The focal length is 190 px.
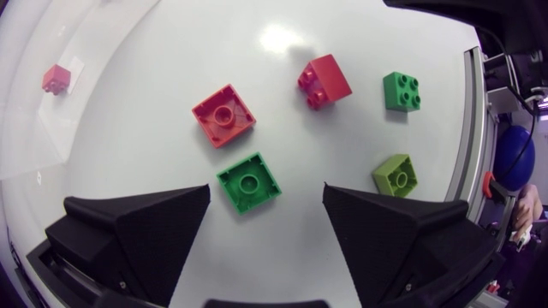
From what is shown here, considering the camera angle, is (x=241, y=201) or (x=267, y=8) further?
(x=267, y=8)

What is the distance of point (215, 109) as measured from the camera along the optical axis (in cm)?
13.2

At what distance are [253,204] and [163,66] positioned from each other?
13.5 cm

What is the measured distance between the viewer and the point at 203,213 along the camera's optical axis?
0.325 ft

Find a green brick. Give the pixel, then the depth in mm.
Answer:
[248,181], 129 mm

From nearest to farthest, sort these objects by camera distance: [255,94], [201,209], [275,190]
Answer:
[201,209], [275,190], [255,94]

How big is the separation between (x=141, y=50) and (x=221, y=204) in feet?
0.523

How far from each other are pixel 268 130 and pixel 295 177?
0.042 metres

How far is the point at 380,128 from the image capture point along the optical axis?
6.02 inches

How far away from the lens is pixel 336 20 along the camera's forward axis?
15.6cm

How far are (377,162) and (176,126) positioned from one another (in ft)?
0.566

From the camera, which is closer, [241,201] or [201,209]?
[201,209]

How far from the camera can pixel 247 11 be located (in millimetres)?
150

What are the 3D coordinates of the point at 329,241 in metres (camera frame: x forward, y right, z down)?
(0.146, 0.055, 0.089)

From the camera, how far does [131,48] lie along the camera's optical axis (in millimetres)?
142

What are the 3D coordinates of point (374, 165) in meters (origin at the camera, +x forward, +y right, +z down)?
(0.151, 0.096, 0.023)

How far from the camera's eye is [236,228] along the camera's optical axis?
0.142 meters

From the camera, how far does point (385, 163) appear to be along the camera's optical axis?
14.7 cm
